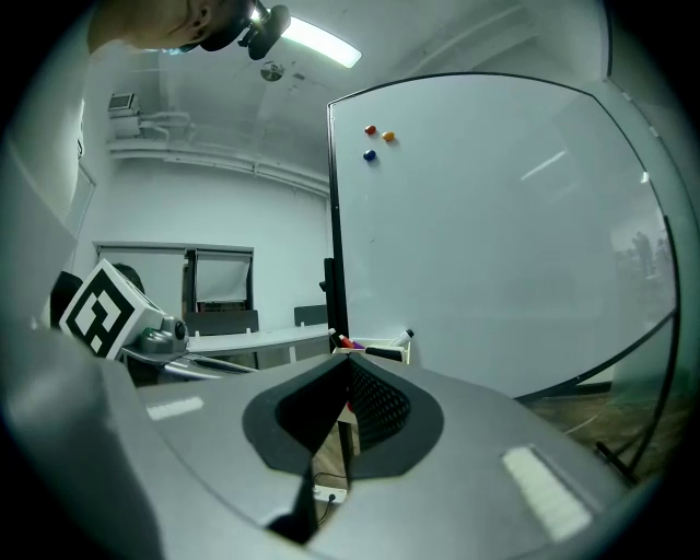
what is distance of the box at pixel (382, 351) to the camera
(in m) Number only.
0.210
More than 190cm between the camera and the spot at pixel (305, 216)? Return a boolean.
True
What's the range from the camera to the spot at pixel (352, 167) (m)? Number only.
0.356
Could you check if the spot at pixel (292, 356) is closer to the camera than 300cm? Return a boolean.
True
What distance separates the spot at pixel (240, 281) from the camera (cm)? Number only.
198.1
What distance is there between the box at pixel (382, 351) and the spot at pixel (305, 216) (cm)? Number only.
252.1
